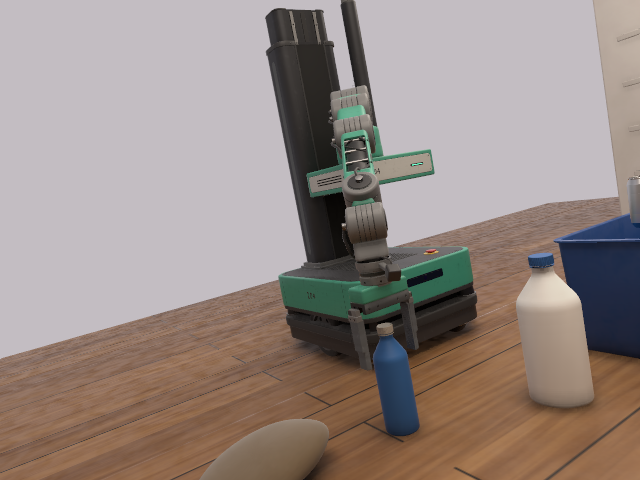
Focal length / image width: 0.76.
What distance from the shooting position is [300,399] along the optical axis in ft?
4.077

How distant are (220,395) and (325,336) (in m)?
0.347

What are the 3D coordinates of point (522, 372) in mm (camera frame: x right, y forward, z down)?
(477, 1155, 312)

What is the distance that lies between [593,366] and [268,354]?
973mm

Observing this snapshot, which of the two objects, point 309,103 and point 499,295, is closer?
point 309,103

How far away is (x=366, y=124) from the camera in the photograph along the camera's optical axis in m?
1.184

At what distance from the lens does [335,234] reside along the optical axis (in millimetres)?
1677

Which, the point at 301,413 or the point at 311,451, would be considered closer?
the point at 311,451

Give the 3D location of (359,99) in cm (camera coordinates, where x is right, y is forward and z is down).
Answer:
(10.7, 132.2, -37.9)

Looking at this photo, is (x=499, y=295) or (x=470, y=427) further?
(x=499, y=295)

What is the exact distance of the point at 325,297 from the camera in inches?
56.09

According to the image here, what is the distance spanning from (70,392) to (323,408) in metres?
0.994

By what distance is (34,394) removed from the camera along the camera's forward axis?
5.630 ft

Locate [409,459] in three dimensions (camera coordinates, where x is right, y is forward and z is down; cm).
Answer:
(16.2, 88.8, 39.8)

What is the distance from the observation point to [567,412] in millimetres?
944

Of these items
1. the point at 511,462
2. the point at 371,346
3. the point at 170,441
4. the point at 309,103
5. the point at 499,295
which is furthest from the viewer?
the point at 499,295

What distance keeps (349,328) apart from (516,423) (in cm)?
55.4

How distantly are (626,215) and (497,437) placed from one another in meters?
0.839

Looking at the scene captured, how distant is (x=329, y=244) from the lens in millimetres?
1664

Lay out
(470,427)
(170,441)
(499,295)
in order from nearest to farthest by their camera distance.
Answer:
(470,427), (170,441), (499,295)

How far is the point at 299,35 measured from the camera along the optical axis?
162.4cm

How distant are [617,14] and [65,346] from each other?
2959 millimetres

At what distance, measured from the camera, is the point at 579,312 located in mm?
941
